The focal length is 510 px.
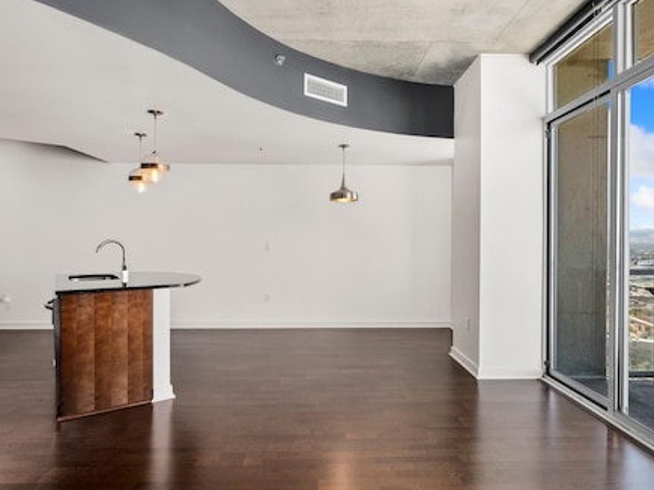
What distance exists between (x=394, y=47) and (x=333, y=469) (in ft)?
11.5

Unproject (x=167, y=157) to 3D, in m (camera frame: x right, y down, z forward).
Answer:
(-2.14, -1.18, 6.89)

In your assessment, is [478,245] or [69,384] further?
[478,245]

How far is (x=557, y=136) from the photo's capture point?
179 inches

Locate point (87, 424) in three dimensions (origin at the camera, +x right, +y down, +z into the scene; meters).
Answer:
(-1.69, 1.27, 3.61)

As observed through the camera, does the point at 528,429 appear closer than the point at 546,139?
Yes

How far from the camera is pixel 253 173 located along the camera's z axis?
24.4 ft

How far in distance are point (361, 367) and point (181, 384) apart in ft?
5.79

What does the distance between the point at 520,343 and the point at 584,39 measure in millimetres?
2656

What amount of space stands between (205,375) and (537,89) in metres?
4.13

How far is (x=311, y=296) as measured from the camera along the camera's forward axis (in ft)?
24.4

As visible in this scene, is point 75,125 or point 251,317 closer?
point 75,125

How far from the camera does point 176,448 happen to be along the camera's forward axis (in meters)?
3.15

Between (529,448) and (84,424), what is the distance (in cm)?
301

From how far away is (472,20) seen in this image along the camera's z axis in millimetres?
3939

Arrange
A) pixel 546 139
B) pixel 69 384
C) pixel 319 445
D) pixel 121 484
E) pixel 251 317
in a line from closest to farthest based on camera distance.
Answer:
pixel 121 484
pixel 319 445
pixel 69 384
pixel 546 139
pixel 251 317

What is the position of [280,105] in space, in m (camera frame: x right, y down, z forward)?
(-0.40, -1.21, 4.44)

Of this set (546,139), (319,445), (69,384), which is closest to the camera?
(319,445)

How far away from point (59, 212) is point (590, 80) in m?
6.74

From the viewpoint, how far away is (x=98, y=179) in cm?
731

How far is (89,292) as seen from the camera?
3735 mm

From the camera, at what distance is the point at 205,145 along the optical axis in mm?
6062

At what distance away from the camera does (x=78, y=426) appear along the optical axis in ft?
11.8
